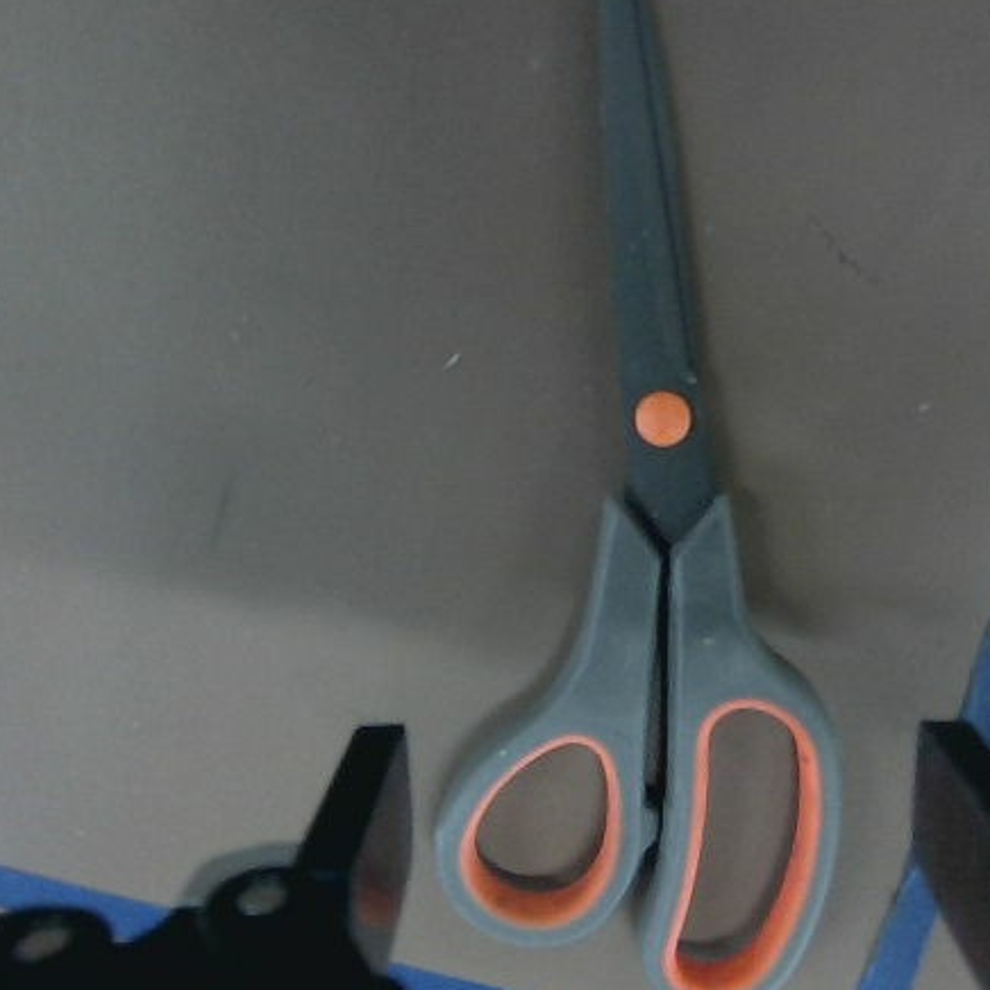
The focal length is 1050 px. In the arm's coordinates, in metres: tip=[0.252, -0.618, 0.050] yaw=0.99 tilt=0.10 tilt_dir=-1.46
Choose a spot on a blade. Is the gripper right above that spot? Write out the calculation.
Blade: at (673, 487)
Spot straight below the gripper: (658, 728)
Error right in the picture ≈ 0.003 m
Error up in the picture ≈ 0.047 m
Picture right, in the arm's axes = (cos(yaw), sin(yaw)) = (cos(0.99), sin(0.99)) = (0.549, 0.836)
Picture up, in the arm's axes = (-sin(yaw), cos(yaw)) = (-0.836, 0.549)
Move = error right * picture right + error up * picture up = 0.003 * (0.549, 0.836) + 0.047 * (-0.836, 0.549) = (-0.038, 0.028) m
Goal = tip + move = (0.252, -0.618) + (-0.038, 0.028) = (0.214, -0.590) m
Length of the move = sqrt((-0.038)^2 + 0.028^2) = 0.047 m
Lined up (within 0.02 m)? 0.047 >= 0.02, so no
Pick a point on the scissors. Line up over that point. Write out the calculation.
Scissors: at (668, 632)
Spot straight below the gripper: (658, 728)
Error right in the picture ≈ 0.002 m
Error up in the picture ≈ 0.018 m
Picture right, in the arm's axes = (cos(yaw), sin(yaw)) = (cos(0.99), sin(0.99)) = (0.549, 0.836)
Picture up, in the arm's axes = (-sin(yaw), cos(yaw)) = (-0.836, 0.549)
Move = error right * picture right + error up * picture up = 0.002 * (0.549, 0.836) + 0.018 * (-0.836, 0.549) = (-0.014, 0.012) m
Goal = tip + move = (0.252, -0.618) + (-0.014, 0.012) = (0.238, -0.606) m
Length of the move = sqrt((-0.014)^2 + 0.012^2) = 0.018 m
Already lined up (within 0.02 m)? 0.018 < 0.02, so yes
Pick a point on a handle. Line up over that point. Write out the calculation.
Handle: at (723, 673)
Spot straight below the gripper: (658, 728)
Error right in the picture ≈ 0.013 m
Error up in the picture ≈ 0.012 m
Picture right, in the arm's axes = (cos(yaw), sin(yaw)) = (cos(0.99), sin(0.99)) = (0.549, 0.836)
Picture up, in the arm's axes = (-sin(yaw), cos(yaw)) = (-0.836, 0.549)
Move = error right * picture right + error up * picture up = 0.013 * (0.549, 0.836) + 0.012 * (-0.836, 0.549) = (-0.003, 0.017) m
Goal = tip + move = (0.252, -0.618) + (-0.003, 0.017) = (0.249, -0.601) m
Length of the move = sqrt((-0.003)^2 + 0.017^2) = 0.017 m
Already lined up (within 0.02 m)? 0.017 < 0.02, so yes
